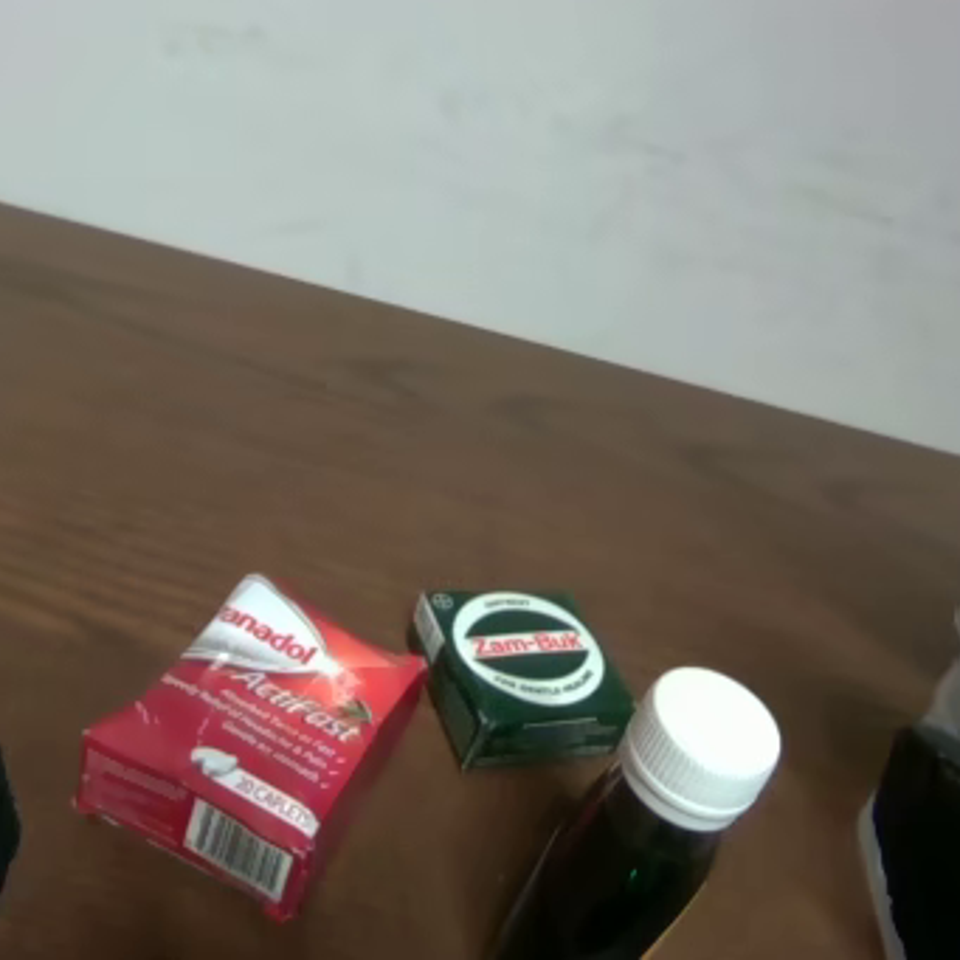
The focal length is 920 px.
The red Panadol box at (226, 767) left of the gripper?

yep

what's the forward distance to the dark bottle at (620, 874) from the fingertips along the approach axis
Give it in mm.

72 millimeters

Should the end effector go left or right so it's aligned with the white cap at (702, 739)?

right

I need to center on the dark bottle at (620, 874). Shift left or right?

right

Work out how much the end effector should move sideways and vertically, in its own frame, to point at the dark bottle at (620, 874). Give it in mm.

right 45 millimeters and down 104 millimeters

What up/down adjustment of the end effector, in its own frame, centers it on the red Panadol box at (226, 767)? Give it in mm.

down 116 millimeters

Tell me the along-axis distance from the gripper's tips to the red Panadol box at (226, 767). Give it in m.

0.117 meters

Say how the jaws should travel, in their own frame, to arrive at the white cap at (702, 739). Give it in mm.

right 59 millimeters, down 66 millimeters and forward 75 millimeters

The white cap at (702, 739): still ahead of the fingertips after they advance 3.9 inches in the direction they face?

nope

